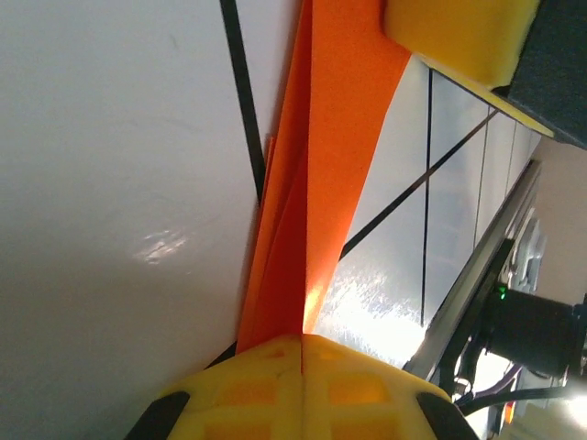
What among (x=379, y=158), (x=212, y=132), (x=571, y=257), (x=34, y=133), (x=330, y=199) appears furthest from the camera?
(x=571, y=257)

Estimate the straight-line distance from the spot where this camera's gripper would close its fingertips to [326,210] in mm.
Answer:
39

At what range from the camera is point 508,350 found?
11.94 inches

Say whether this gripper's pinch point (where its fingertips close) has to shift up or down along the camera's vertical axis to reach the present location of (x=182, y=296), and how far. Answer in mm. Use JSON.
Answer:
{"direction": "up", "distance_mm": 20}

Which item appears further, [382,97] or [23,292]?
[382,97]

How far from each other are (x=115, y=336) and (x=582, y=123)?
0.12 m

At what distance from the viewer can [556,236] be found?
56.2 centimetres

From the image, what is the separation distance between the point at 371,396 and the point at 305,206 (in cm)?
4.5

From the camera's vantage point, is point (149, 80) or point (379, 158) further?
point (379, 158)

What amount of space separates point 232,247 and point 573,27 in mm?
93

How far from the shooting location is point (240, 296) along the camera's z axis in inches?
3.29

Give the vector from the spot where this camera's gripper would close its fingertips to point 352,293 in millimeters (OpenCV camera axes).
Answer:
(20, -9, 35)

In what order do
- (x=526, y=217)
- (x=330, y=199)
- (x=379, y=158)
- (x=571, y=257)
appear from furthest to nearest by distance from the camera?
(x=571, y=257)
(x=526, y=217)
(x=379, y=158)
(x=330, y=199)

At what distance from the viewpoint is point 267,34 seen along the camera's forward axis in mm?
74

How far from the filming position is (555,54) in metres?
0.09

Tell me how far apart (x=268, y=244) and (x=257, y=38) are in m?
0.04

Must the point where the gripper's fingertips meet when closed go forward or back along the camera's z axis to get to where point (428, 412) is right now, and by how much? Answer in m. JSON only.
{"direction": "back", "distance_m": 0.035}

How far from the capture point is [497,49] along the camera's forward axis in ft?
0.28

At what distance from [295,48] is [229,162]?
0.100 ft

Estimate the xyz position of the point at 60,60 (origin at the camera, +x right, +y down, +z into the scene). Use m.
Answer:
(-0.030, -0.021, 0.047)

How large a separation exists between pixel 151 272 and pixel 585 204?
64.1cm

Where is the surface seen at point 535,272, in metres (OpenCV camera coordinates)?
(0.331, 0.069, 0.489)

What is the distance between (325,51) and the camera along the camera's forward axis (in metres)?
0.09

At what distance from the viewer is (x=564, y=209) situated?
0.54 metres

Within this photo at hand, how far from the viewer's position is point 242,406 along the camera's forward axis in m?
0.06

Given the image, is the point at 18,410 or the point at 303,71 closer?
the point at 18,410

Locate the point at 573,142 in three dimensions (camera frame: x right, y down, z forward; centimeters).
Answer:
(7.8, -2.2, 10.0)
